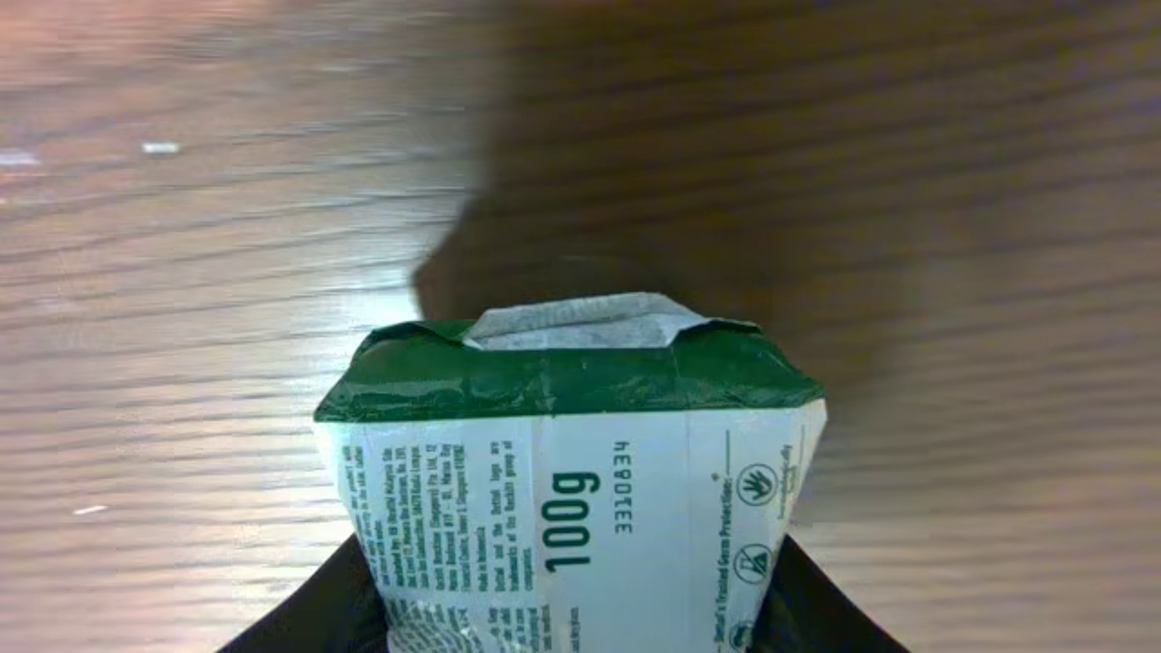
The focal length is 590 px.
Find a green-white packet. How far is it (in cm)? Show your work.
Pixel: (570, 441)
Edges: (334, 473), (804, 473)
Span in the image = 804 − 334 = 470 px
True span ≈ 5.2 cm
Depth = focal length × true span / span in the image = 590 × 5.2 / 470 = 6.5 cm
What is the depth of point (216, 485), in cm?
10.6
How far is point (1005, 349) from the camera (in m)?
0.081
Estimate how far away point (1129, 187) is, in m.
0.071
